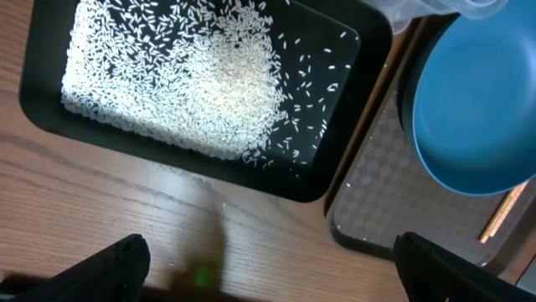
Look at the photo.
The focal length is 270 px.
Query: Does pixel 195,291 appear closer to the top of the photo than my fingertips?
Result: No
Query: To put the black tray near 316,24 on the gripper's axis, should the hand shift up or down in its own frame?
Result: Up
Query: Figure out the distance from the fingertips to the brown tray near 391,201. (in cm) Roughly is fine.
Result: Roughly 29 centimetres
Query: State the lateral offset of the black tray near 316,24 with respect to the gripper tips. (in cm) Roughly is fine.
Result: Right: 5 centimetres
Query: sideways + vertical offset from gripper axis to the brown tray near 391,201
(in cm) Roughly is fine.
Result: Right: 15 centimetres; down: 13 centimetres
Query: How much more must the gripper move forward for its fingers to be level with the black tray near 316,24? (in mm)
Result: Roughly 218 millimetres
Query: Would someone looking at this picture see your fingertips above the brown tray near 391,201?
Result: No
